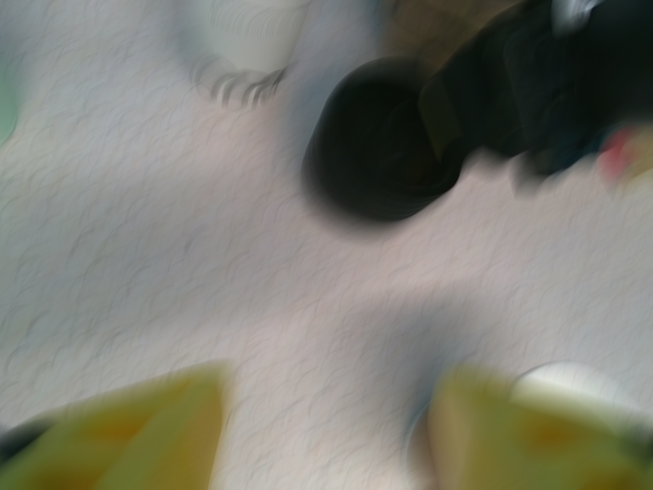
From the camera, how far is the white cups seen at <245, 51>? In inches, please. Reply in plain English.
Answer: 9.1 in or so.
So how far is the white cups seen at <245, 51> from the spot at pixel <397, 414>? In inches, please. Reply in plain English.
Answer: roughly 9.4 in
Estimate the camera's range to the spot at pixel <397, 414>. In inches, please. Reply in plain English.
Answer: Somewhere near 9.7 in.
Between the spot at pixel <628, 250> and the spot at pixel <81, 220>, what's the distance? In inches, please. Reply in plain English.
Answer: 16.8 in or so.
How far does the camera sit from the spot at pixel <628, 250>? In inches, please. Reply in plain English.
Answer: About 13.6 in.
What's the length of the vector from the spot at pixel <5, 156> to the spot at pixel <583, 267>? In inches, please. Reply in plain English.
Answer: It's about 16.6 in.
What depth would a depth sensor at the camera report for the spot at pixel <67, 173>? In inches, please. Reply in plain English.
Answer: About 9.5 in from the camera.
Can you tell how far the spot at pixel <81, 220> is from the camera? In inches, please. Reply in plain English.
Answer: That's 9.2 in.
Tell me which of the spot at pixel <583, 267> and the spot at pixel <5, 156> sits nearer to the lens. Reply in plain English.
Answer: Closer: the spot at pixel <5, 156>
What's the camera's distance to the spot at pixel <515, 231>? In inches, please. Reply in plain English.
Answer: I'd say 12.5 in.
